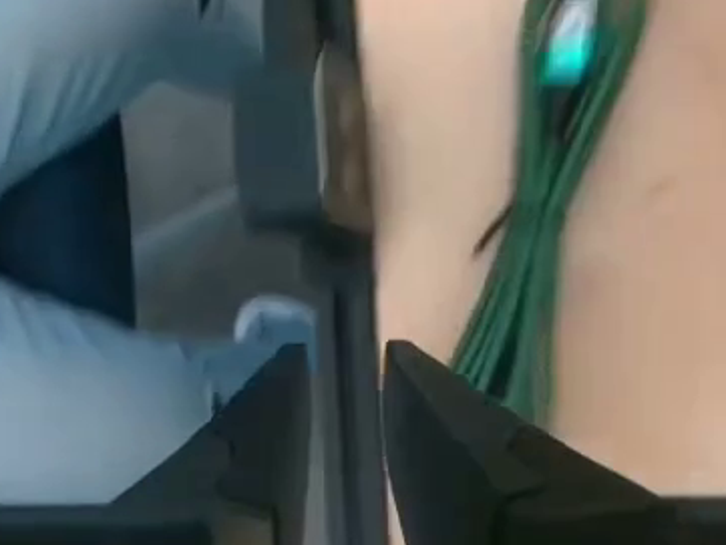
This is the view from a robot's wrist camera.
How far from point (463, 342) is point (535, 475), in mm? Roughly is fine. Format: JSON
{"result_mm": 140}

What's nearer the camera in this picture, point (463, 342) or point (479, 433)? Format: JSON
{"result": "point (479, 433)"}

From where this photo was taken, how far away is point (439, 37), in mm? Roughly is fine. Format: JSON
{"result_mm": 217}

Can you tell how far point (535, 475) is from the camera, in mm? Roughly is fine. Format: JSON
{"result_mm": 66}

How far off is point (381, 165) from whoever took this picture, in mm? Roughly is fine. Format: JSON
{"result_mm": 219}

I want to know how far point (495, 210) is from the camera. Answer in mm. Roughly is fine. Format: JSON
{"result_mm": 209}

